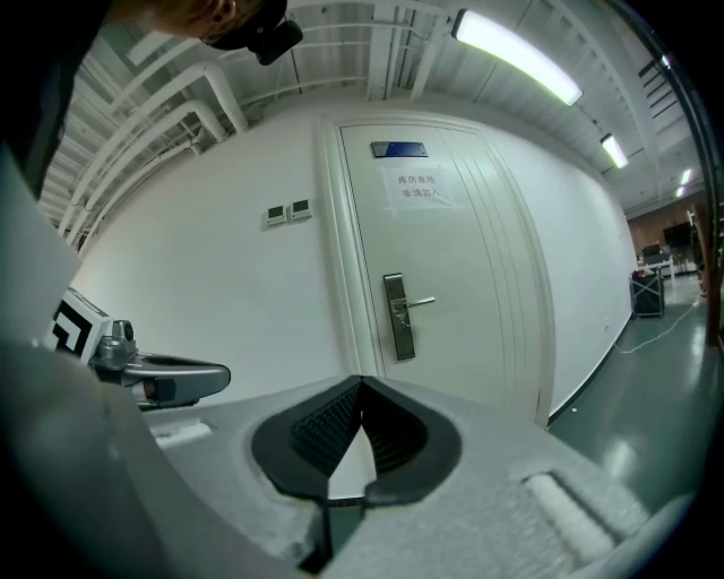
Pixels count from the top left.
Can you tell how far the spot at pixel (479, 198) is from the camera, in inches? About 27.3 inches from the camera.
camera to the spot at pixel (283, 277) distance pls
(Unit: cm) I'd estimate 61.2 centimeters.
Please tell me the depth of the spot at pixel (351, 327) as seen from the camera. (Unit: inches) I'd estimate 23.9 inches.
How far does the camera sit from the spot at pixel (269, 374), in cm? Maybe 57.2 centimeters.
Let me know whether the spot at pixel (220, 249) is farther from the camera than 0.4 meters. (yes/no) yes
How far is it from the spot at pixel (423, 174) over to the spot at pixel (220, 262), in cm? 98.9 centimeters
